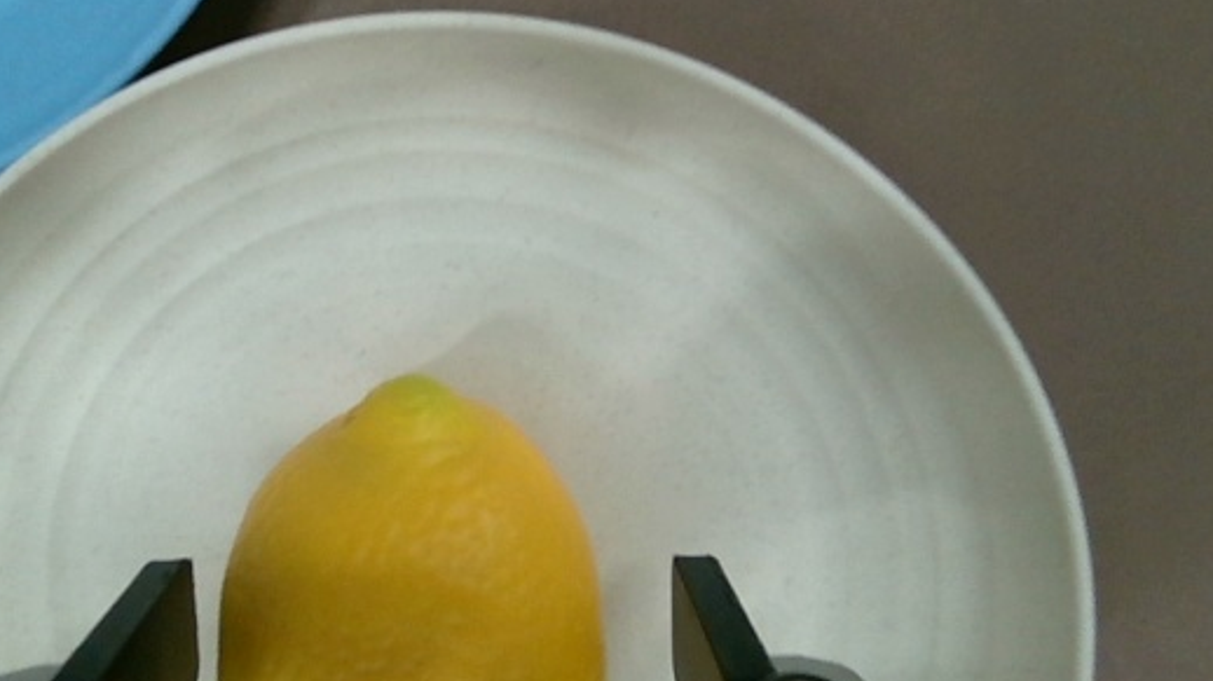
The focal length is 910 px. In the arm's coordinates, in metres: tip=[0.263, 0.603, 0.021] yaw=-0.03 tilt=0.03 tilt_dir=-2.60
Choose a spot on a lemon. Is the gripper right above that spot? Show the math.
Lemon: at (410, 663)
Spot straight below the gripper: (433, 581)
Gap right in the image ~ 0.000 m
Gap up in the image ~ 0.008 m, ignoring height (the point only appears below the landing spot because of the viewpoint)
Image right, in the arm's axes = (cos(yaw), sin(yaw)) = (cos(-0.03), sin(-0.03)) = (1.000, -0.030)
Image up, in the arm's axes = (-sin(yaw), cos(yaw)) = (0.030, 1.000)
Move = gap right * image right + gap up * image up = 0.000 * (1.000, -0.030) + 0.008 * (0.030, 1.000) = (0.000, 0.008) m
New position = tip + move = (0.263, 0.603) + (0.000, 0.008) = (0.263, 0.611) m
Distance to move = sqrt(0.000**2 + 0.008**2) = 0.008 m
Lined up (within 0.02 m)? 0.008 < 0.02, so yes
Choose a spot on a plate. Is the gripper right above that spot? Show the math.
Plate: at (558, 218)
Spot straight below the gripper: (433, 581)
Gap right in the image ~ 0.024 m
Gap up in the image ~ 0.065 m
Image right, in the arm's axes = (cos(yaw), sin(yaw)) = (cos(-0.03), sin(-0.03)) = (1.000, -0.030)
Image up, in the arm's axes = (-sin(yaw), cos(yaw)) = (0.030, 1.000)
Move = gap right * image right + gap up * image up = 0.024 * (1.000, -0.030) + 0.065 * (0.030, 1.000) = (0.026, 0.064) m
New position = tip + move = (0.263, 0.603) + (0.026, 0.064) = (0.289, 0.667) m
Distance to move = sqrt(0.026**2 + 0.064**2) = 0.069 m
Lined up (within 0.02 m)? 0.069 >= 0.02, so no
